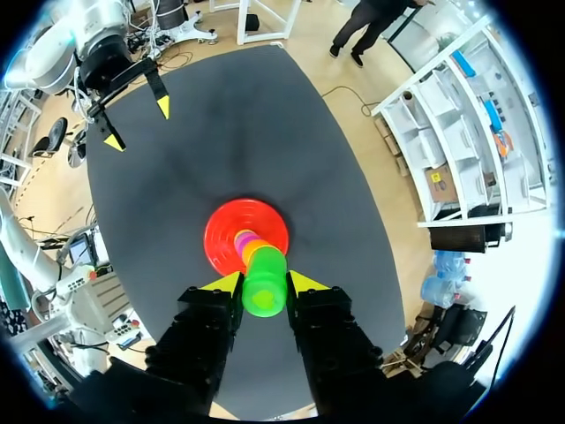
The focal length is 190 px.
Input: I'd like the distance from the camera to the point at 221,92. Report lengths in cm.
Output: about 40.2 centimeters
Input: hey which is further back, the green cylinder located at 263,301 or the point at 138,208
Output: the point at 138,208
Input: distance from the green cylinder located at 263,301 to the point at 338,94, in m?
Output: about 1.707 meters
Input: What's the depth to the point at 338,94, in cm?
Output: about 132.6 centimeters
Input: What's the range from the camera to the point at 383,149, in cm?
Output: about 133.7 centimeters
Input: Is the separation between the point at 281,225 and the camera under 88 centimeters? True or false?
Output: true
